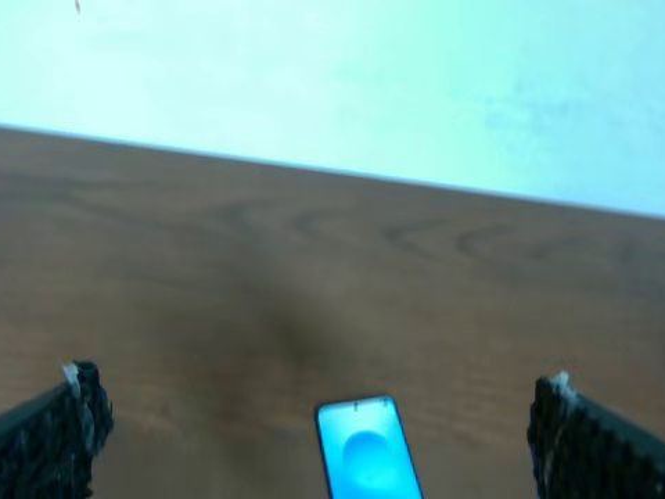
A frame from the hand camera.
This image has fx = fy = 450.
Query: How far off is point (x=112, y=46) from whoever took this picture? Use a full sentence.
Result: The depth of point (x=112, y=46) is 475 mm.
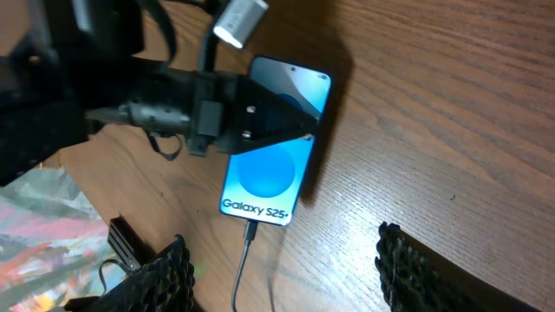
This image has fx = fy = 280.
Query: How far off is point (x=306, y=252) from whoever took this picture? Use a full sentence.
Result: The depth of point (x=306, y=252) is 318 mm.
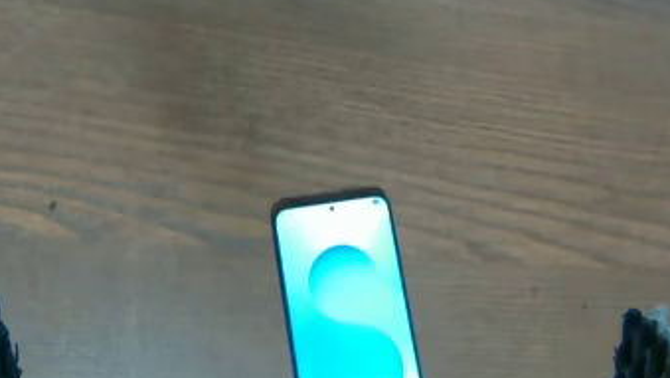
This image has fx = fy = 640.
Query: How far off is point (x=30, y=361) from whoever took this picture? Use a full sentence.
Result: The depth of point (x=30, y=361) is 356 mm.
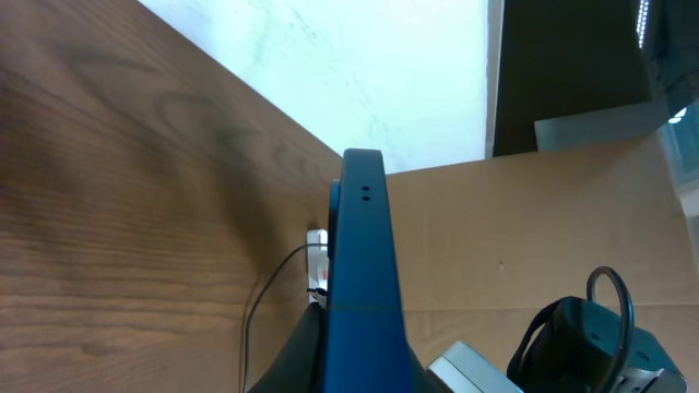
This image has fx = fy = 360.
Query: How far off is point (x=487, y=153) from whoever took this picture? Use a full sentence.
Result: The depth of point (x=487, y=153) is 963 mm.
